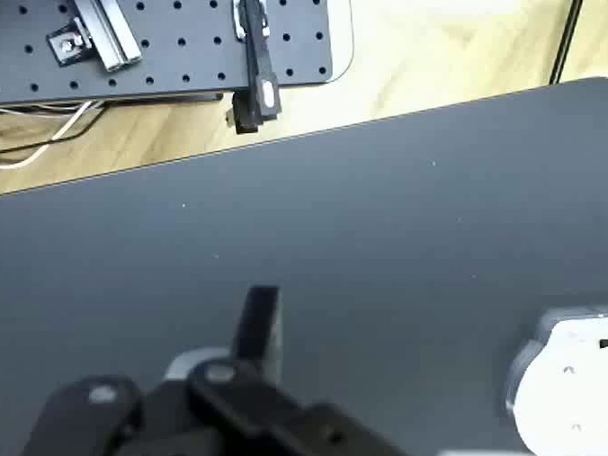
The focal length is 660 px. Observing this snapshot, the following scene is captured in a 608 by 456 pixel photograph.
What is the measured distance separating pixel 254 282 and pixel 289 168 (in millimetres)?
119

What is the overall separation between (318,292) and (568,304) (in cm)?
29.8

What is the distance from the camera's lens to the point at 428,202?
691 millimetres

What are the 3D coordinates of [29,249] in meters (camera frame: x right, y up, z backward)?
(-0.249, -0.020, -0.613)

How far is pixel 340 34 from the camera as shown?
2.164 feet

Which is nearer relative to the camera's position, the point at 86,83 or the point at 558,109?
the point at 86,83

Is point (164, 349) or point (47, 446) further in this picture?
point (164, 349)

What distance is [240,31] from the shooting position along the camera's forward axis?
631mm

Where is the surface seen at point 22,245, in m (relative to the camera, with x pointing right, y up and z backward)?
(-0.254, -0.016, -0.611)

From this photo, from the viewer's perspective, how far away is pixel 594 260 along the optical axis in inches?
29.24

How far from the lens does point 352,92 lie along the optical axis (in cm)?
141.7

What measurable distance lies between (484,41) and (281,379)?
1067 mm

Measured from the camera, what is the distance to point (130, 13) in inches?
24.08

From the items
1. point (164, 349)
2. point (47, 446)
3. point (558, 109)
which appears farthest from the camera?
point (558, 109)

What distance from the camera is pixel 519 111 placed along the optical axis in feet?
2.299

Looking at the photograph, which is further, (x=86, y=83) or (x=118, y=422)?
(x=86, y=83)

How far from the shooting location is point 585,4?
1525 millimetres

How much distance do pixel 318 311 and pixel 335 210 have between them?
10.5 cm

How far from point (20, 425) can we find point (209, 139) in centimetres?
74.3

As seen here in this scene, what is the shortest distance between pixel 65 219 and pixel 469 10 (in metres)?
1.127

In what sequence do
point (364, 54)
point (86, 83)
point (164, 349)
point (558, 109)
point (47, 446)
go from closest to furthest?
point (47, 446) → point (86, 83) → point (164, 349) → point (558, 109) → point (364, 54)

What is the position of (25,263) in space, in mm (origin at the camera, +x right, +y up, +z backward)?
(-252, -32, -614)

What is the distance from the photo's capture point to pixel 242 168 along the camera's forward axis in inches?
25.39
